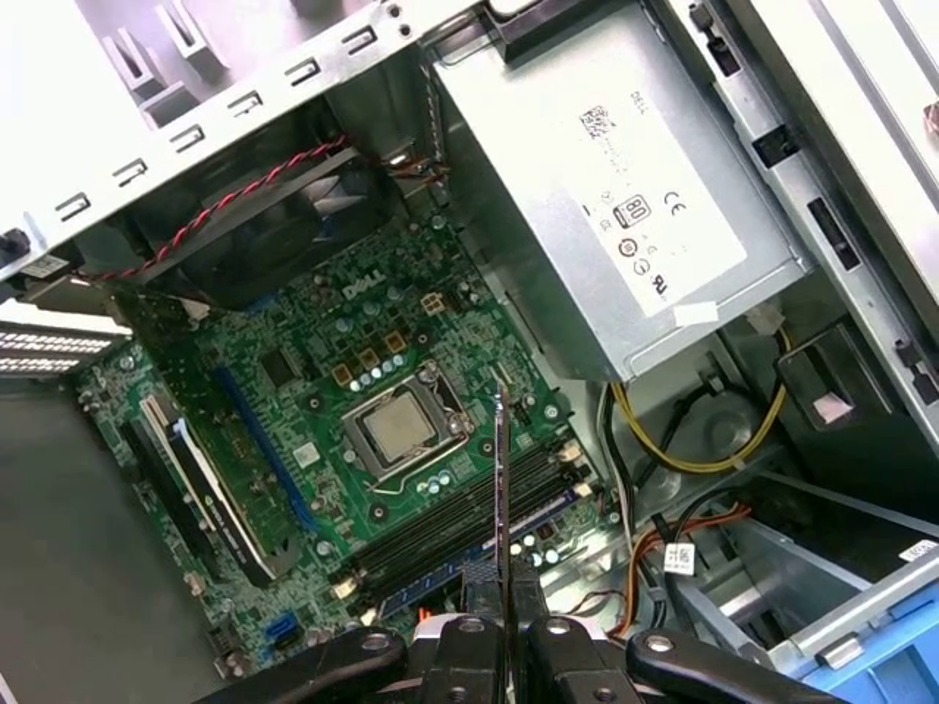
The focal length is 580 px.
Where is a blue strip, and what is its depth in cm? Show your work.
Location: (223, 374)
Edges: (219, 367), (314, 530)
Size in pixels = √((314 − 219)² + (530 − 367)²) = 189 px
Physical size ≈ 11.1 cm
Depth = focal length × physical size / size in pixels = 580 × 11.1 / 189 = 34.1 cm
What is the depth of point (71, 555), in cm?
28.0
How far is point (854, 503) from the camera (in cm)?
26.2
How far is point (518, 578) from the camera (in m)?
0.146
